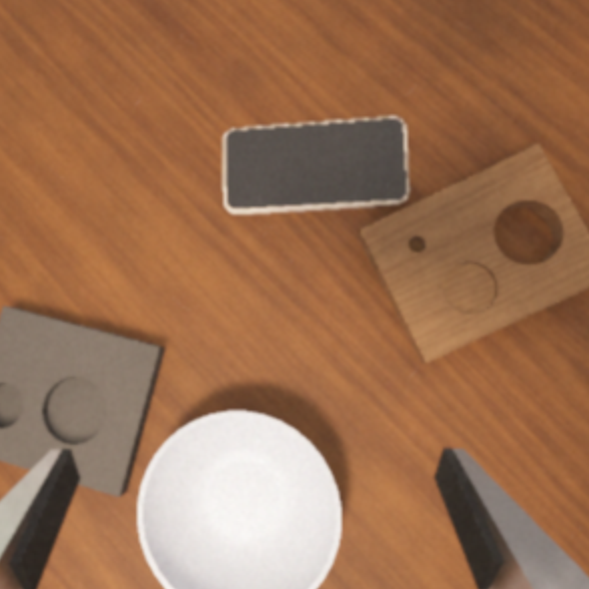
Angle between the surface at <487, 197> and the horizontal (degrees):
0
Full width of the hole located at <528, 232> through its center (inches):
1.9
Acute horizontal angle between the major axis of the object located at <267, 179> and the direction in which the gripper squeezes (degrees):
1
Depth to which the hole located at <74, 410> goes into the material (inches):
0.3
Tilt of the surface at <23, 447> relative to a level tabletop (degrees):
0
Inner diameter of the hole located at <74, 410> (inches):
2.1
